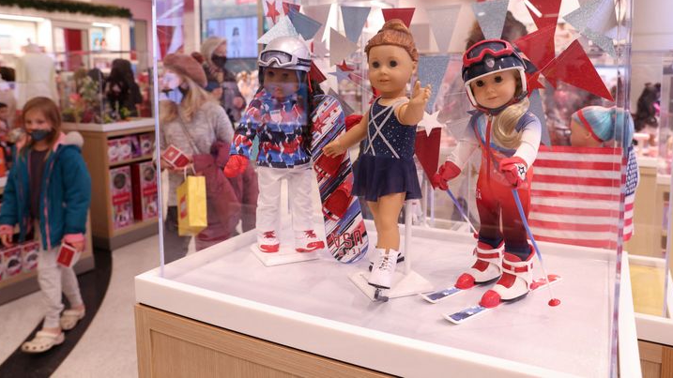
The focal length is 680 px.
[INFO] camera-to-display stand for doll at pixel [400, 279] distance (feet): 4
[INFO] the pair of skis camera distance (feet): 4
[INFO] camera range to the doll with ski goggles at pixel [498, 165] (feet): 4
